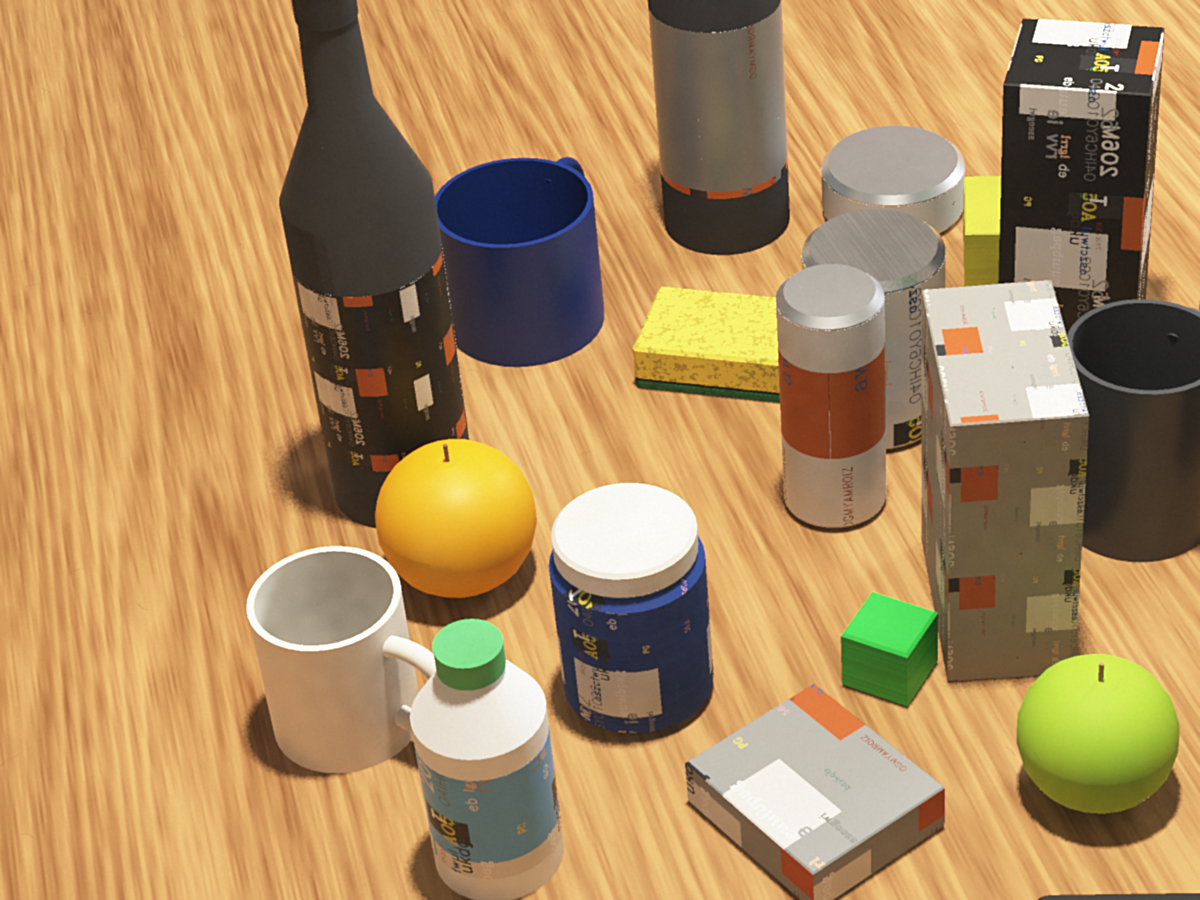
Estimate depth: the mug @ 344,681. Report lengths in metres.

1.15

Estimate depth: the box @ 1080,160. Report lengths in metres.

1.29

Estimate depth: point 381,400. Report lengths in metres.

1.27

